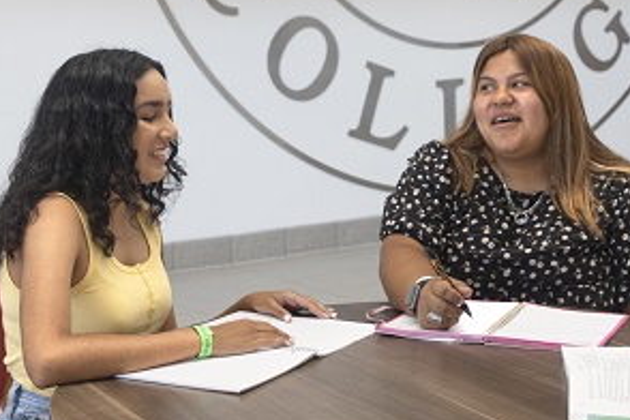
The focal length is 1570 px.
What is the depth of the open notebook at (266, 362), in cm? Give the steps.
Endpoints: (121, 376), (373, 327)
Actual span ≈ 37.9 cm
Span in the image = √((373 − 121)² + (376 − 327)²) = 257 px
Depth = focal length × actual span / span in the image = 1570 × 37.9 / 257 = 231.5 cm
